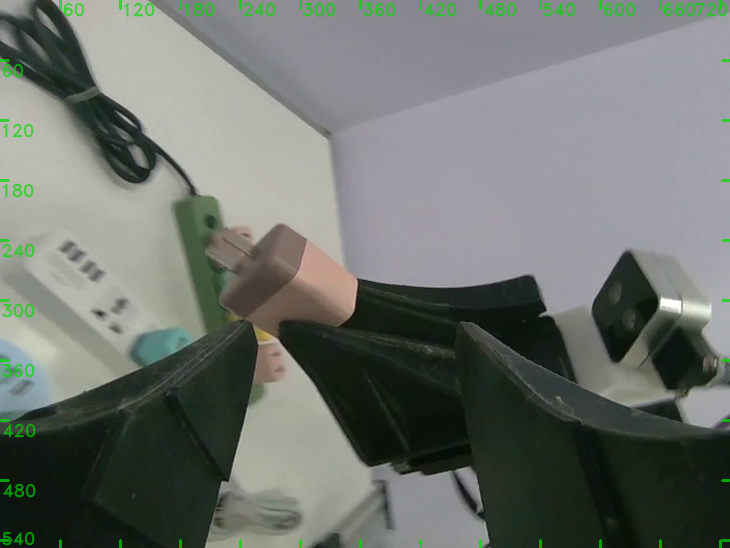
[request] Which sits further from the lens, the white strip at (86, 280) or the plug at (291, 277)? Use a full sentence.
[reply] Between the white strip at (86, 280) and the plug at (291, 277), the one that lies farther from the camera is the white strip.
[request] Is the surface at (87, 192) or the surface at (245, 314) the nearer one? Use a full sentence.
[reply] Between the surface at (245, 314) and the surface at (87, 192), the nearer to the camera turns out to be the surface at (245, 314).
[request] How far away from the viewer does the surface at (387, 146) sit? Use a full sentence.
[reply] The camera is separated from the surface at (387, 146) by 93.0cm.
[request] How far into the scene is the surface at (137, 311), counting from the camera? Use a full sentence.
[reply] Measured from the camera, the surface at (137, 311) is 39.3cm away.
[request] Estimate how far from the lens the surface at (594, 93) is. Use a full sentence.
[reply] Along the camera's viewing axis, the surface at (594, 93) is 78.5cm out.
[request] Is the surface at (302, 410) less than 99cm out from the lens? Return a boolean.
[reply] true
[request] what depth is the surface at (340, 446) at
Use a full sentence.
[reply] Relative to the camera, the surface at (340, 446) sits at a depth of 74.5cm.
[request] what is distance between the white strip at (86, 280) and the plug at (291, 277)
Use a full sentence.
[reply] The real-world distance between the white strip at (86, 280) and the plug at (291, 277) is approximately 26.8cm.
